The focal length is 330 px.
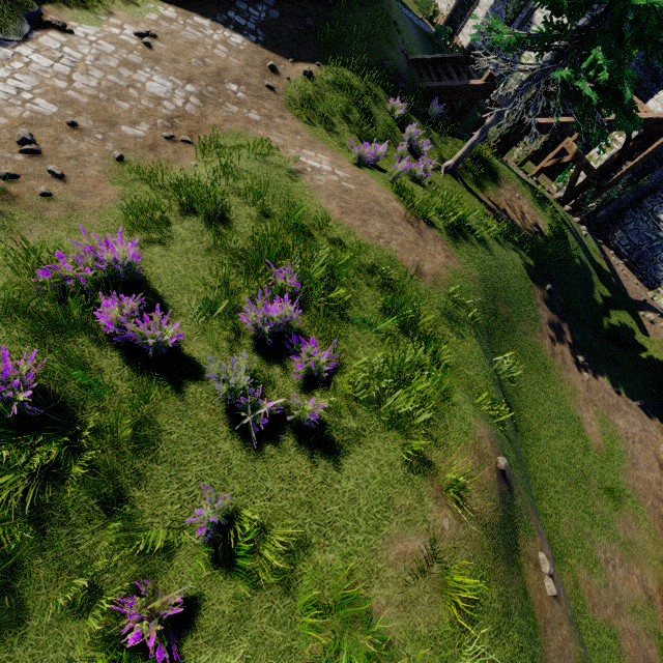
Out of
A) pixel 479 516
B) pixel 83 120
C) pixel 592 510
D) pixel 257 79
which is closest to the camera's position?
pixel 479 516

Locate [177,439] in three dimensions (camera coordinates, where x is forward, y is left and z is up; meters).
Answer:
(3.83, 1.78, -1.25)

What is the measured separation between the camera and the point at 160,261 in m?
5.02

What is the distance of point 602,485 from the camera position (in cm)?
775

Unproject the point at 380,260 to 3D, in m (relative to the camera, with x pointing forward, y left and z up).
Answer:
(6.59, -0.98, 1.41)

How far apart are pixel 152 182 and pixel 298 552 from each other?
6.42 meters

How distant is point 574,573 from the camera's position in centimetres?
604

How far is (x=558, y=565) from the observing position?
5961 millimetres

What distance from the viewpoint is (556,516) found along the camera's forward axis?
21.5 ft

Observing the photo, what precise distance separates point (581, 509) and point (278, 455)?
23.2 ft

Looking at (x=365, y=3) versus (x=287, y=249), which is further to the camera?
(x=365, y=3)

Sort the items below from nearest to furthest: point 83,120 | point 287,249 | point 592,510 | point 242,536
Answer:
point 242,536
point 287,249
point 83,120
point 592,510

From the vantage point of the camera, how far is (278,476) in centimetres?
380

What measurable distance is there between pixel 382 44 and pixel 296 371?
46.2ft

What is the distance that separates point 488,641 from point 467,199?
38.0 ft

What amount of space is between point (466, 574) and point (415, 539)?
0.66 meters

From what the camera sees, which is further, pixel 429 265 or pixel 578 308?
pixel 578 308

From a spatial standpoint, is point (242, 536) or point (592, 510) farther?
point (592, 510)

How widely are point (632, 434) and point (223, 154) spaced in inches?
493

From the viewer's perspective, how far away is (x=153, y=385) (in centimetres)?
377

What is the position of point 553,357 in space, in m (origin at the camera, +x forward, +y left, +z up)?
(9.53, -6.39, -0.76)

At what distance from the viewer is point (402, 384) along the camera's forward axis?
4.50 metres

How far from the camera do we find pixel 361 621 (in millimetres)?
3176
